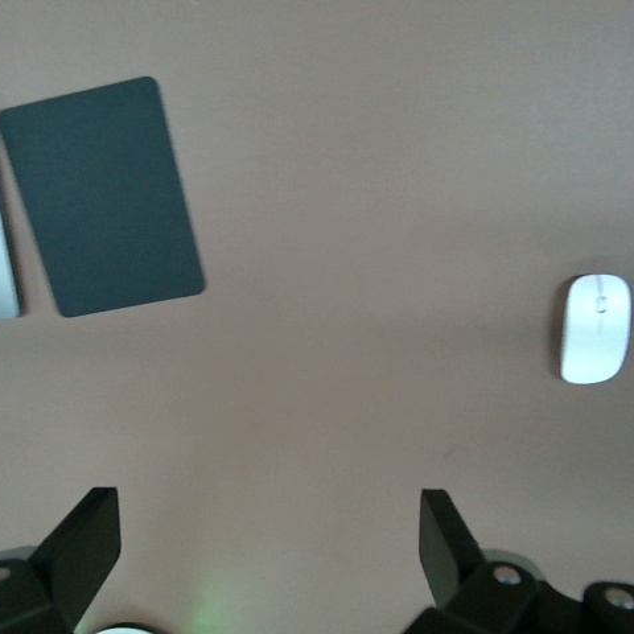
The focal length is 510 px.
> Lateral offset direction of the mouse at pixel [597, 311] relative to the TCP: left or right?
Right, as far as I can tell.
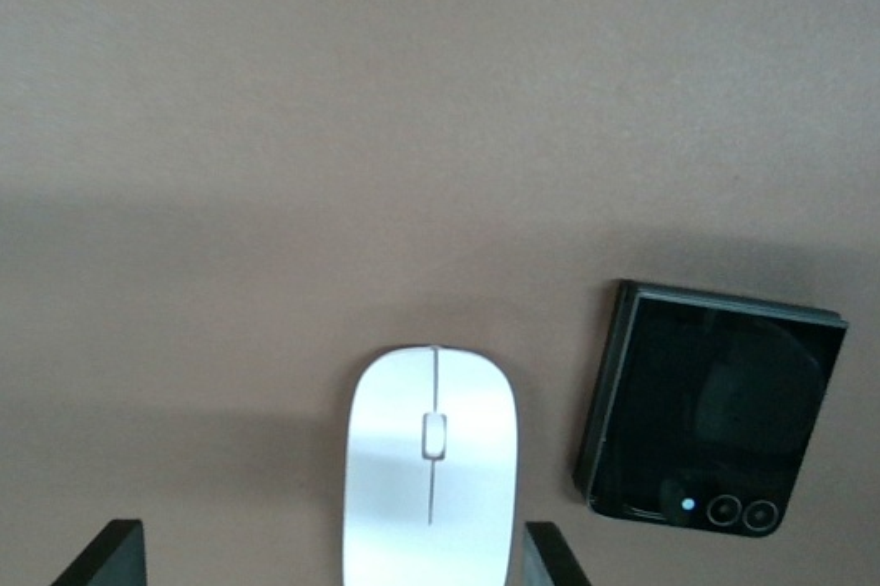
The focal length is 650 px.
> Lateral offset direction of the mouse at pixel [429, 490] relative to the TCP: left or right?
Right, as far as I can tell.
